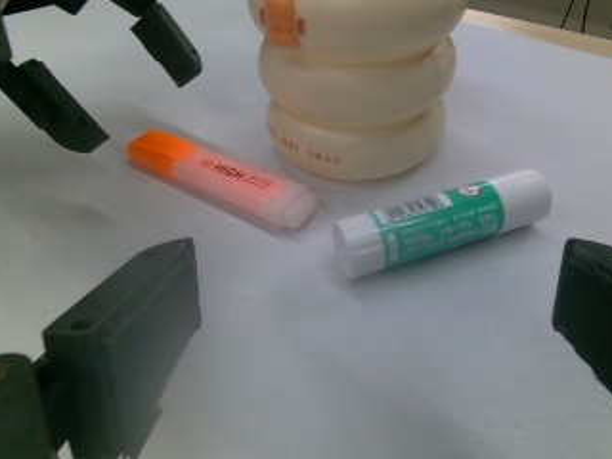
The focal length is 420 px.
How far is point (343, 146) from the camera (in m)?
0.202
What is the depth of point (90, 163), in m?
0.243
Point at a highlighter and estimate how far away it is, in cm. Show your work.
Position in the image: (253, 190)
Endpoints: (213, 199), (229, 158)
Apparent size = √((229 - 213)² + (199 - 158)²) = 44 px
True size ≈ 2.3 cm
Depth = focal length × true size / apparent size = 420 × 2.3 / 44 = 22.0 cm
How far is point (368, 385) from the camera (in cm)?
14.4
